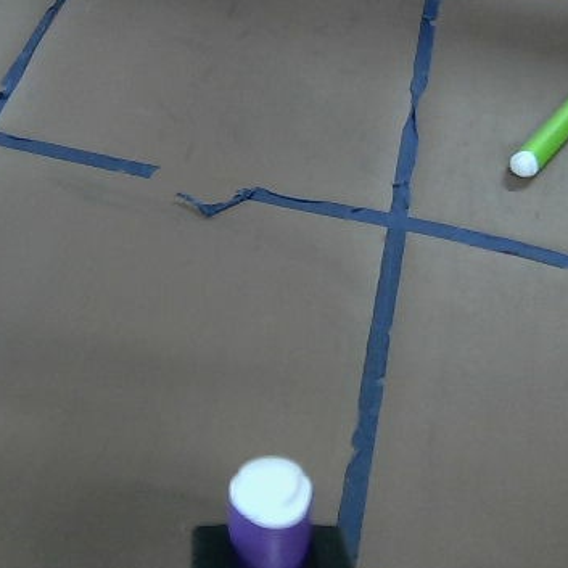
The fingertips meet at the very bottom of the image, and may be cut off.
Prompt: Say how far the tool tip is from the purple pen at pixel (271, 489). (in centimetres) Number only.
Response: 3.1

